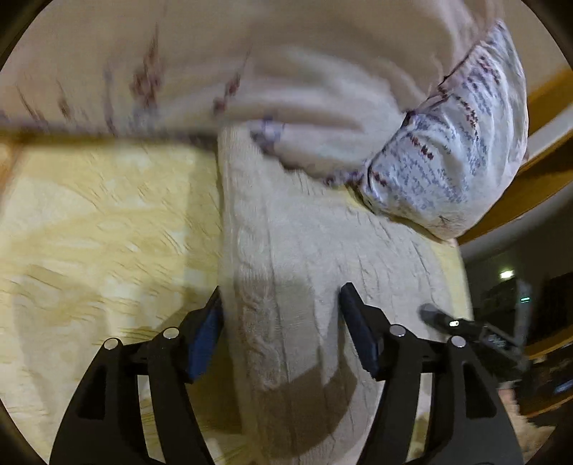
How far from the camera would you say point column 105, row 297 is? Estimated at 8.8 centimetres.
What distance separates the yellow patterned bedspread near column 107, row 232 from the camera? The depth is 10.1 centimetres.
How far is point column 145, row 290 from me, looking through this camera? 10.4 centimetres from the camera.
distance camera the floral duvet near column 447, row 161 It's roughly 20.0 centimetres from the lens.
